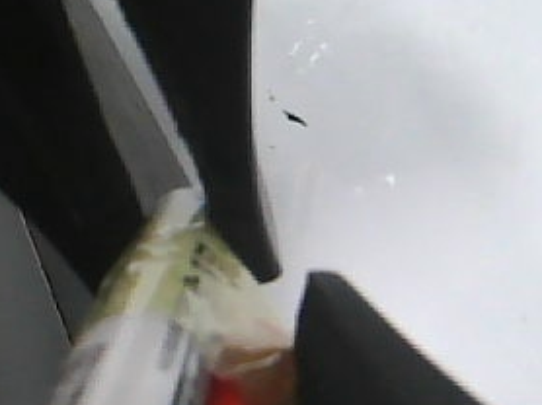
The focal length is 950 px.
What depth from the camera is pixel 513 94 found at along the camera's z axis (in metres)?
0.247

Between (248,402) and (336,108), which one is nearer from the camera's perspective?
(248,402)

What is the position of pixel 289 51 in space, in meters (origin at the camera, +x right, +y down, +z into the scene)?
(0.006, -0.045, 0.282)

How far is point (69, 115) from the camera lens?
0.432ft

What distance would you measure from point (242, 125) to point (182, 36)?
0.055 feet

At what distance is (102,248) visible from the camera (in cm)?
13.8

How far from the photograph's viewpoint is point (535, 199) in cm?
23.9

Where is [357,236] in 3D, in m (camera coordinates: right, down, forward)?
(0.022, 0.009, 0.258)

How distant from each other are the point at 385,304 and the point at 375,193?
29 millimetres

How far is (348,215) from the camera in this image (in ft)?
0.854

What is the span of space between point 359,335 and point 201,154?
4.0 cm

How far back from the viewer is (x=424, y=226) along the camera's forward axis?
25.0cm

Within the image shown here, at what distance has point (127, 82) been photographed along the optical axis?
0.305 metres

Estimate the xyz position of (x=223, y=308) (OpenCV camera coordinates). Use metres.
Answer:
(-0.006, 0.013, 0.122)

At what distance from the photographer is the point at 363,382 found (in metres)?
0.093

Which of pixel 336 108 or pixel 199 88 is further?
pixel 336 108

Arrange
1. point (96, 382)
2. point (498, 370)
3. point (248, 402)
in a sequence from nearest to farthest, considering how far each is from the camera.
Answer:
point (96, 382)
point (248, 402)
point (498, 370)

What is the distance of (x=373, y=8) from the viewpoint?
0.272m

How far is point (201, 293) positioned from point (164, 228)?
1.8cm

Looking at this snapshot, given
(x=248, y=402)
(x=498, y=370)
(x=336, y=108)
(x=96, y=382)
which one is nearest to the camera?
(x=96, y=382)

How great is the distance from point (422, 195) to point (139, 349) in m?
0.163

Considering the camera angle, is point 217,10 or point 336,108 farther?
point 336,108
